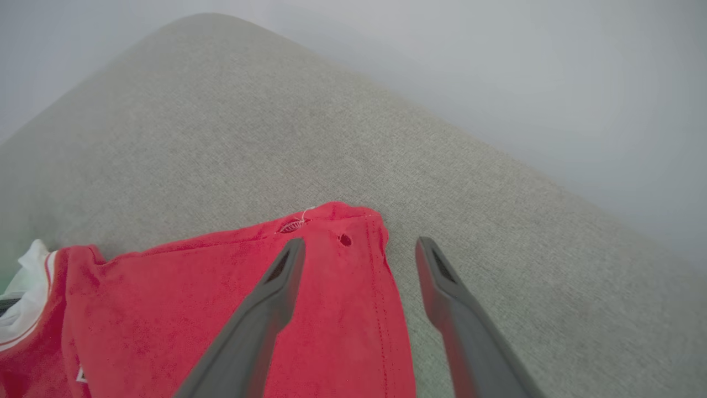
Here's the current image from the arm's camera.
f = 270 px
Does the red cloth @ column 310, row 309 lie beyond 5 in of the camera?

Yep.

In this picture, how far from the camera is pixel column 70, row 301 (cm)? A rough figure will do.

20 cm.

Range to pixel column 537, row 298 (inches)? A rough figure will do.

8 in.

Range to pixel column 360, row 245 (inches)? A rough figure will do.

8 in.

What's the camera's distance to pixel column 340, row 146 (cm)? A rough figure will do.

27 cm.

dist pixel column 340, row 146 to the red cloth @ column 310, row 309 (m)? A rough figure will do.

0.15 m.

